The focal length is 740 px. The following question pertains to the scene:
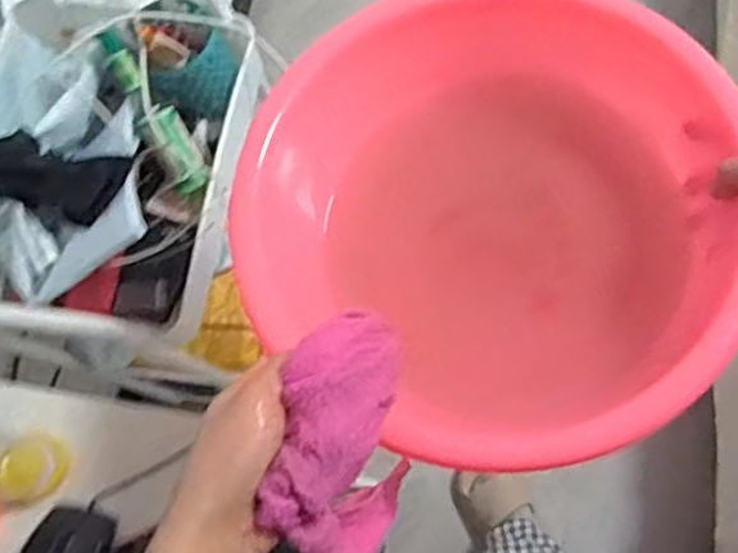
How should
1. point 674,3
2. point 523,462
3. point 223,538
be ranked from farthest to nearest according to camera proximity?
point 674,3
point 523,462
point 223,538

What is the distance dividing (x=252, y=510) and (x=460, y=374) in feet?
0.65

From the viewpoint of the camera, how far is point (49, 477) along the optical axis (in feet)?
2.31

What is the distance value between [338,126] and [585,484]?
0.98m

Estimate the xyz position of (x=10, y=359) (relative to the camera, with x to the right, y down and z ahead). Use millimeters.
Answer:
(-436, 101, 1032)

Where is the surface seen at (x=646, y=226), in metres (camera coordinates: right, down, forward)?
(0.210, -0.038, 0.529)

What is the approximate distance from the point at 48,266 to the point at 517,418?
48.1 centimetres

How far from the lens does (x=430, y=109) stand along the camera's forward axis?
551 millimetres

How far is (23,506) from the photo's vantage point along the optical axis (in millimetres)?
699

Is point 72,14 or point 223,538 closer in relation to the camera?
point 223,538

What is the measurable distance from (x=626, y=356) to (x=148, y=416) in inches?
17.11

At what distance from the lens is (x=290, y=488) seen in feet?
1.23

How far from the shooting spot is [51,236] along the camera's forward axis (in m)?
0.79

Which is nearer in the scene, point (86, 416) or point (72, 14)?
point (86, 416)

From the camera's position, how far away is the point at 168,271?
82.7 cm

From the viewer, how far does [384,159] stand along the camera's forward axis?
55.0 cm

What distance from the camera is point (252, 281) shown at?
48.2 centimetres

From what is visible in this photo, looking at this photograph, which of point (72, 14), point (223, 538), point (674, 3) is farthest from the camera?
point (674, 3)

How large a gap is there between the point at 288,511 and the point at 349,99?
29.0 centimetres

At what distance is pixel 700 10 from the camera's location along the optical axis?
1515mm

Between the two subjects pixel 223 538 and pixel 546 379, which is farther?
pixel 546 379

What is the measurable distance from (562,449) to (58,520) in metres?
0.45

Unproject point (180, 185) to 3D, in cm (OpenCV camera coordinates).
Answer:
(-20.0, -10.2, 85.8)
